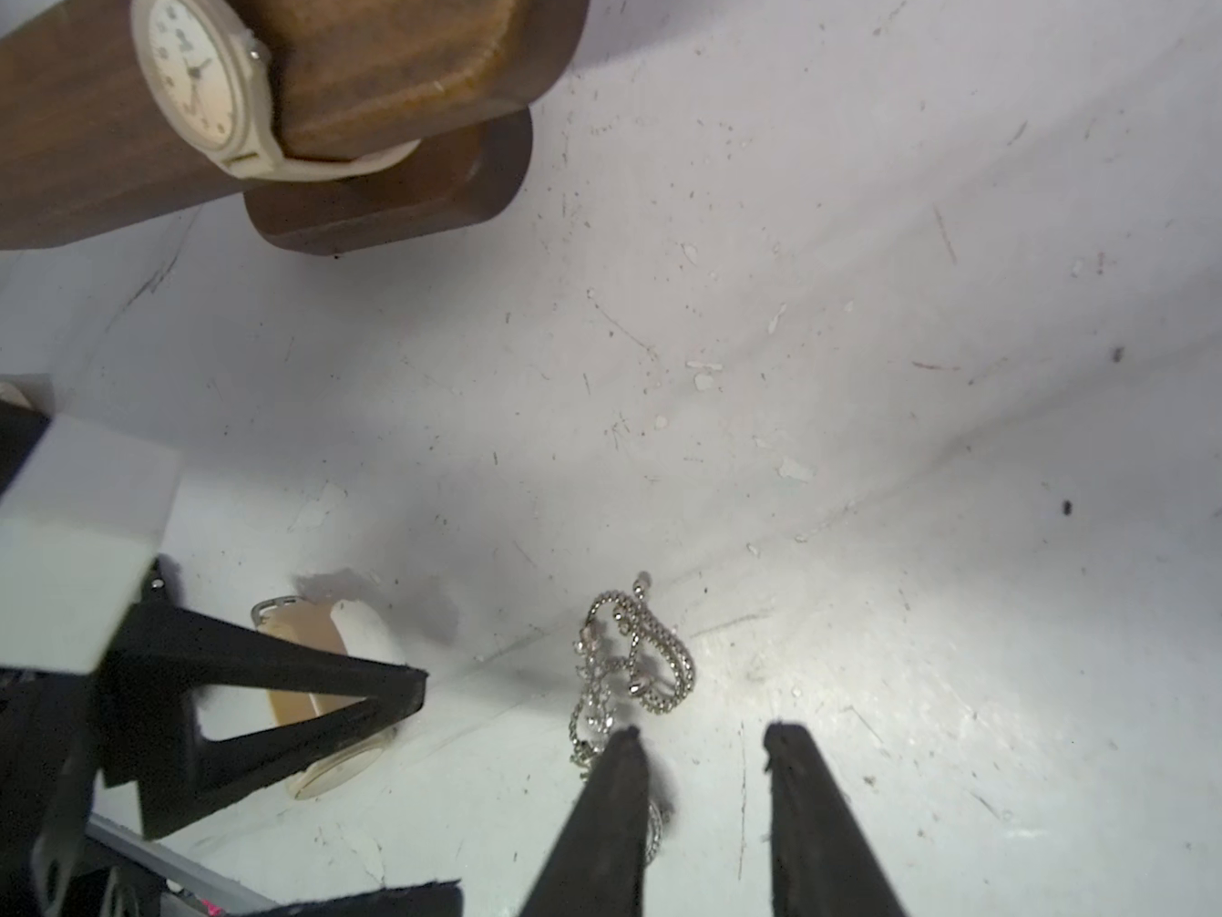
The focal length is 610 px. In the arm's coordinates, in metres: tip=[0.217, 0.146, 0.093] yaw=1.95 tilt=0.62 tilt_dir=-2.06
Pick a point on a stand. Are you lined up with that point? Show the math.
Stand: at (405, 1)
Spot straight below the gripper: (829, 609)
Gap right in the image: about -0.062 m
Gap up in the image: about 0.123 m
Image right, in the arm's axes = (cos(yaw), sin(yaw)) = (cos(1.95), sin(1.95)) = (-0.370, 0.929)
Image up, in the arm's axes = (-sin(yaw), cos(yaw)) = (-0.929, -0.370)
Move = gap right * image right + gap up * image up = -0.062 * (-0.370, 0.929) + 0.123 * (-0.929, -0.370) = (-0.091, -0.103) m
Goal = tip + move = (0.217, 0.146) + (-0.091, -0.103) = (0.126, 0.043) m
Length of the move = sqrt((-0.091)^2 + (-0.103)^2) = 0.137 m
Lined up (within 0.02 m)? 0.137 >= 0.02, so no
